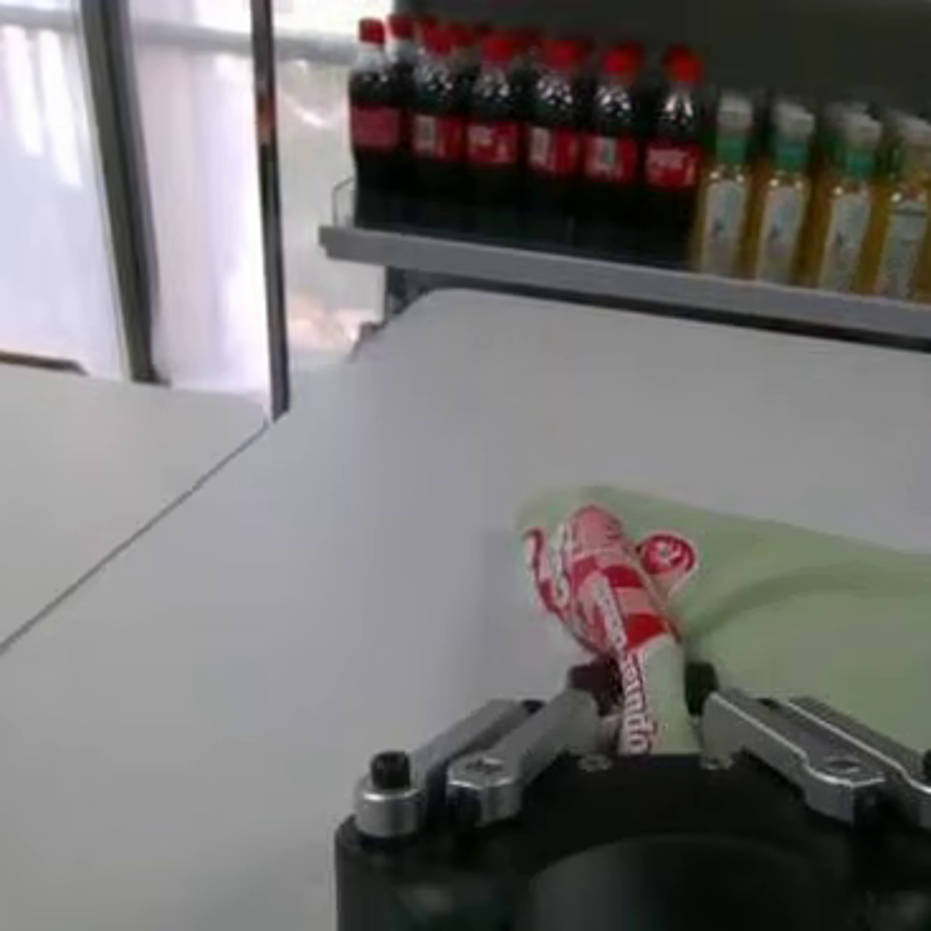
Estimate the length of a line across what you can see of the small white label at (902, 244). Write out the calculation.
True span ~ 11.2 cm
Edges: (891, 297), (912, 200)
Span in the image = sqrt((912 - 891)**2 + (297 - 200)**2) = 99 px
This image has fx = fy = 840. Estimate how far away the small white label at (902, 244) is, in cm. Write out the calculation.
Depth = focal length * true span / span in the image = 840 * 11.2 / 99 = 95.0 cm
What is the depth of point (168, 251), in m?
1.81
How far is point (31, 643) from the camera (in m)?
0.23
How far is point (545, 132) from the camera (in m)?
0.97
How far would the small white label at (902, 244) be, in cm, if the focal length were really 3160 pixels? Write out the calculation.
Depth = focal length * true span / span in the image = 3160 * 11.2 / 99 = 357.5 cm
